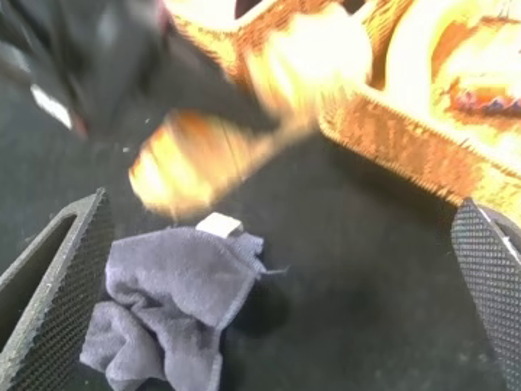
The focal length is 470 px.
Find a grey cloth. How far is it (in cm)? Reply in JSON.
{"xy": [184, 272], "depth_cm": 29.6}
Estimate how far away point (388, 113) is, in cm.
32.5
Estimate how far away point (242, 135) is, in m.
0.226
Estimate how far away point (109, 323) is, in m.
0.304
